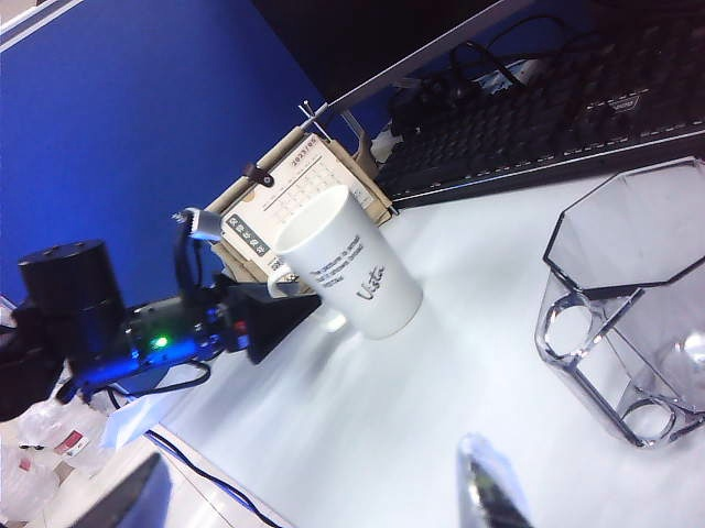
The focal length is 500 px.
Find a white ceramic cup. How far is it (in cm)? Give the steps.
Pixel: (354, 275)
Opposite edges: (292, 218), (382, 337)
Apparent size = √((382 − 292)² + (337 − 218)²) = 149 px
Real size ≈ 13.3 cm
Depth = focal length × real size / apparent size = 500 × 13.3 / 149 = 44.6 cm
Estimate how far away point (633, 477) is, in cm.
23.6
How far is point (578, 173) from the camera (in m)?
0.429
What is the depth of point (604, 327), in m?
0.186
